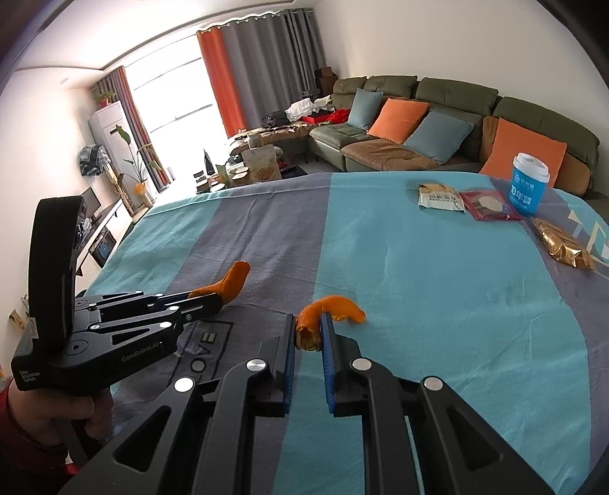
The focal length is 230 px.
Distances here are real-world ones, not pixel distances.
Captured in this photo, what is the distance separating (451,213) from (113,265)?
0.503 m

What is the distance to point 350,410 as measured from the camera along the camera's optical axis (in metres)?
0.064

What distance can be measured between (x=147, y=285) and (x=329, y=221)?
0.235 metres

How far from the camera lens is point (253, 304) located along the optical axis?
0.193 meters

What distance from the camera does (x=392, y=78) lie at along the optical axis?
1490 mm

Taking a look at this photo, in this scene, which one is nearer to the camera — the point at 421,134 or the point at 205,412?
the point at 205,412

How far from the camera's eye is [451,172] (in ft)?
0.945

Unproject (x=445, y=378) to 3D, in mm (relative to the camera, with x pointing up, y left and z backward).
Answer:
(-73, -89, -118)

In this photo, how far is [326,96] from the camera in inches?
107.52

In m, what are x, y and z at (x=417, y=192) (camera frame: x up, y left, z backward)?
(0.094, -0.144, -0.269)

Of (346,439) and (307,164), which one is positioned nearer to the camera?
(346,439)

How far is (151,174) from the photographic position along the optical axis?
2837mm

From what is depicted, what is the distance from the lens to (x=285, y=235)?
0.253 meters

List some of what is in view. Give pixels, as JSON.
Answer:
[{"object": "curled peel", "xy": [330, 310]}]

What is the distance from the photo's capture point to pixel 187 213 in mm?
344

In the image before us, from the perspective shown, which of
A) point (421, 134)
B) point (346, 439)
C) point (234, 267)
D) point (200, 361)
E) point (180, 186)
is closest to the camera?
point (346, 439)

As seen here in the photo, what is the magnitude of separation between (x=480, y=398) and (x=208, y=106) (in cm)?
412.4

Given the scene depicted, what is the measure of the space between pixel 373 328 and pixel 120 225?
297.5 centimetres
